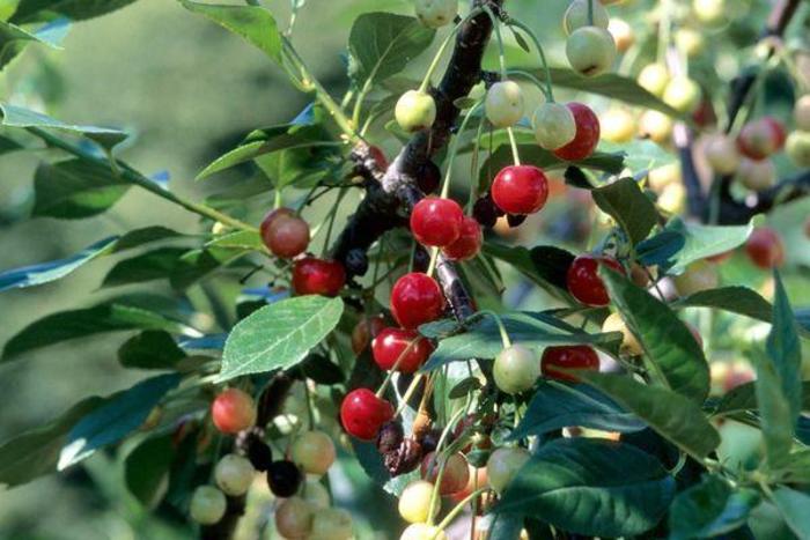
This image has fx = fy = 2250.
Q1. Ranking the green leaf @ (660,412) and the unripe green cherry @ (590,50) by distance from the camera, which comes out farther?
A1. the unripe green cherry

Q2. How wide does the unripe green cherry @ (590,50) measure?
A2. about 0.6 in

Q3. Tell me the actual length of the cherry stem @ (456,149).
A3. about 1.2 in

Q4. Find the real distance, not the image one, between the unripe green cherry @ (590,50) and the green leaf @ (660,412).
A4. about 6.1 in

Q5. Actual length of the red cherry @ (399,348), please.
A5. about 0.7 in

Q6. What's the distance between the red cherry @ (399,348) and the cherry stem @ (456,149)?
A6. about 2.5 in

